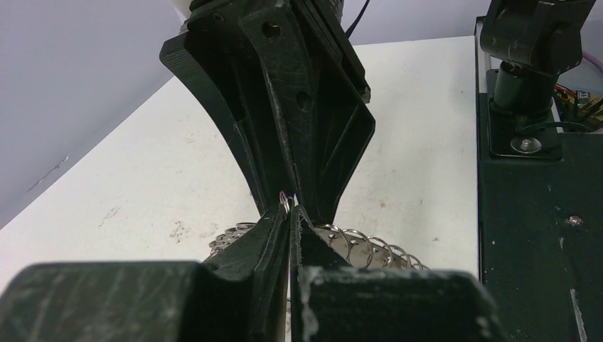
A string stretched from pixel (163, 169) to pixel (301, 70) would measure 18 inches.
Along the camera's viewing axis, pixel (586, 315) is 9 inches out.
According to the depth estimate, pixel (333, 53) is 6 inches from the camera.
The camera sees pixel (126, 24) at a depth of 28 inches.
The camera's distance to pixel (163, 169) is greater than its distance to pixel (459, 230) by 8 inches.
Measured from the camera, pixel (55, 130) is 24 inches away.
